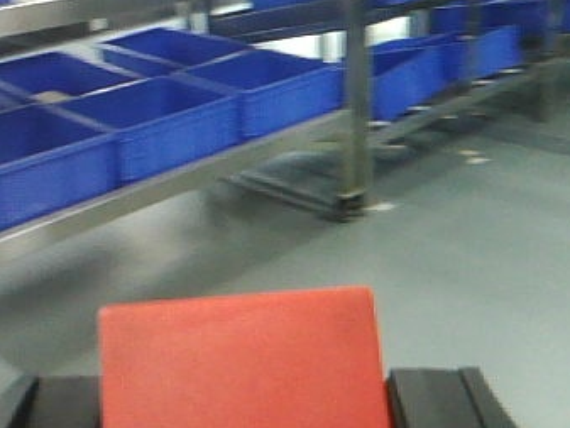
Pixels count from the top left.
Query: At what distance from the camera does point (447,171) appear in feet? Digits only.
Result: 10.4
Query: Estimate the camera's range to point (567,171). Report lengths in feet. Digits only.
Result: 10.3
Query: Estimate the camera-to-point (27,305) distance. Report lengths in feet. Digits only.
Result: 7.4
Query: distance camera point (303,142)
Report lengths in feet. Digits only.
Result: 8.1
